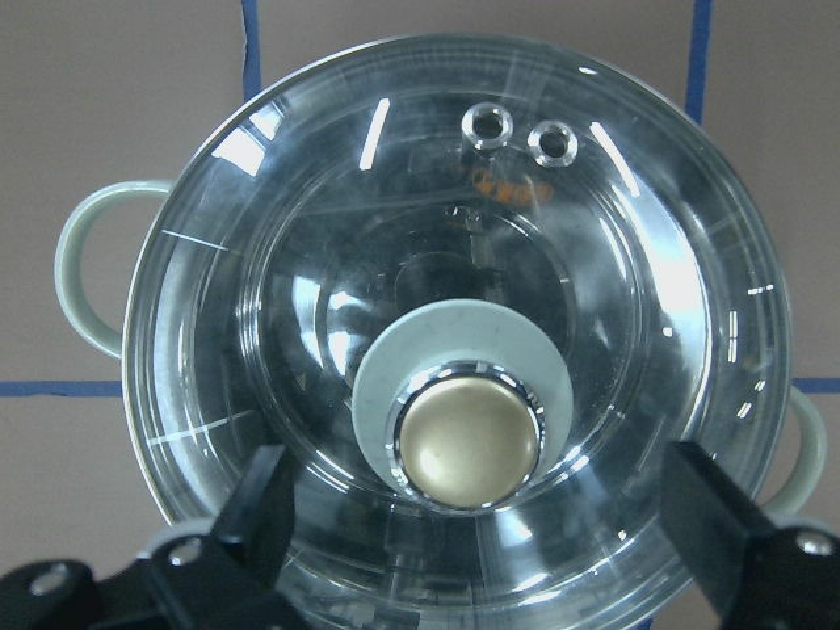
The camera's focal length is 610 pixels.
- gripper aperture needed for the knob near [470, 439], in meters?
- 0.038 m.
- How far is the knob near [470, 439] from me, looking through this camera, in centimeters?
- 16.0 cm.
